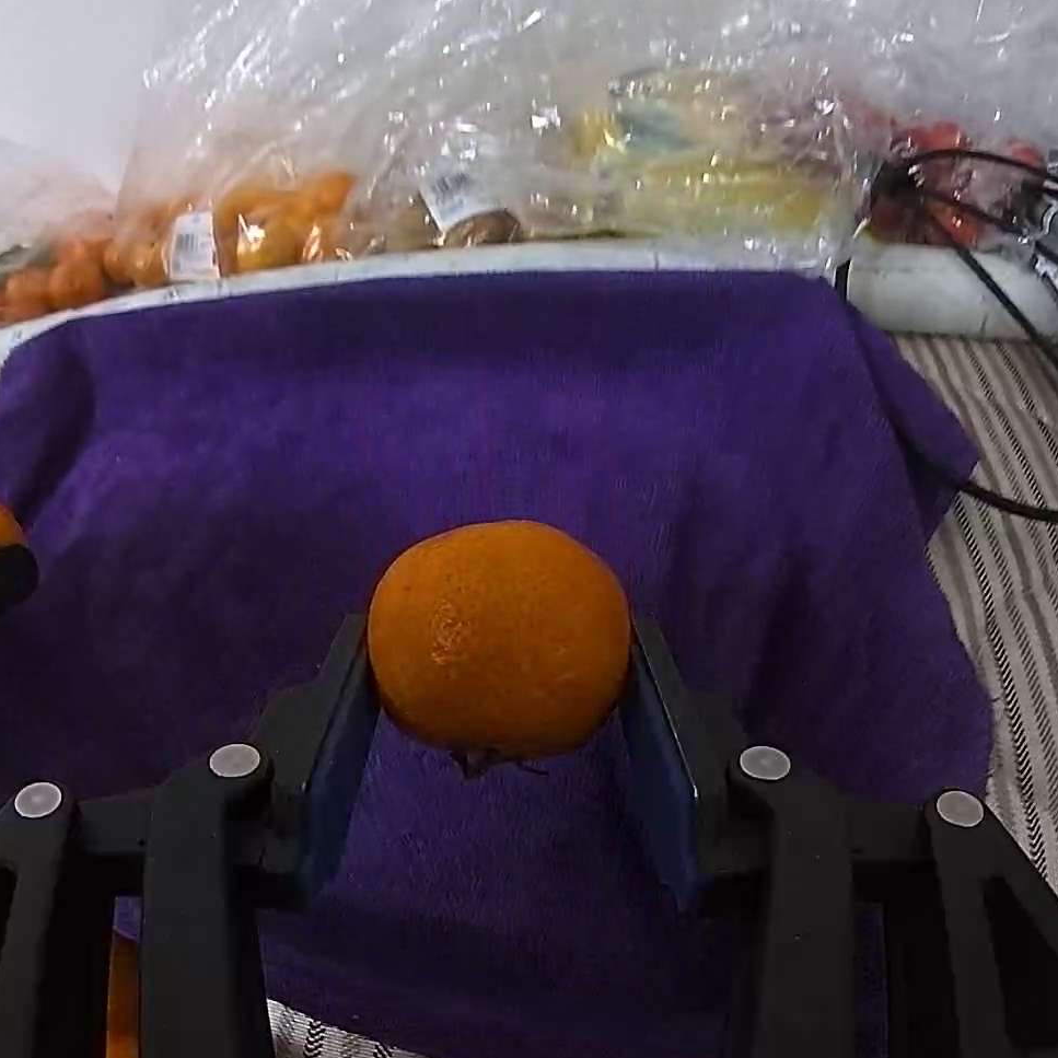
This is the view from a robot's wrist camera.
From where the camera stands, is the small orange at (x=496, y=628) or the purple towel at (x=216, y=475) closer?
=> The small orange, it seems.
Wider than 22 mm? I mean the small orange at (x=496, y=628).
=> Yes.
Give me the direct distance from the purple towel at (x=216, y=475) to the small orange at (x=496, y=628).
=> Somewhere around 167 mm.
